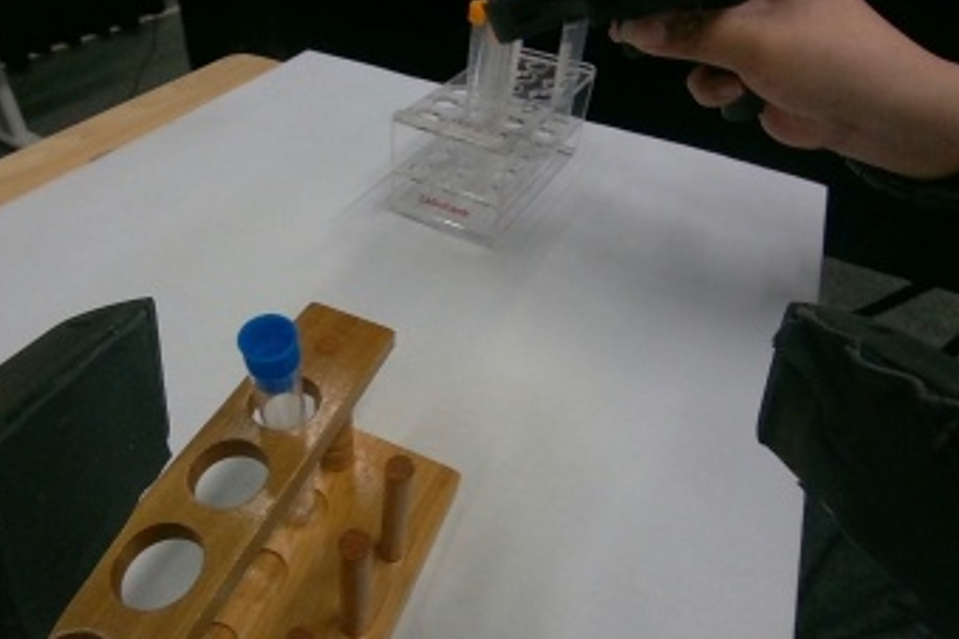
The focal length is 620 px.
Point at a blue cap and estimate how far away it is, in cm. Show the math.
Pixel: (270, 343)
Edge pixels: (268, 315), (268, 380)
Apparent span = 380 - 315 = 65 px
Actual span ~ 1.8 cm
Depth = focal length * actual span / apparent span = 620 * 1.8 / 65 = 17.2 cm
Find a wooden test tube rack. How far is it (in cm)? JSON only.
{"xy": [309, 578], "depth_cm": 22.4}
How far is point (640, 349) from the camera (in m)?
0.339
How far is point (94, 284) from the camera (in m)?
0.363
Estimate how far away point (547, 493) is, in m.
0.271
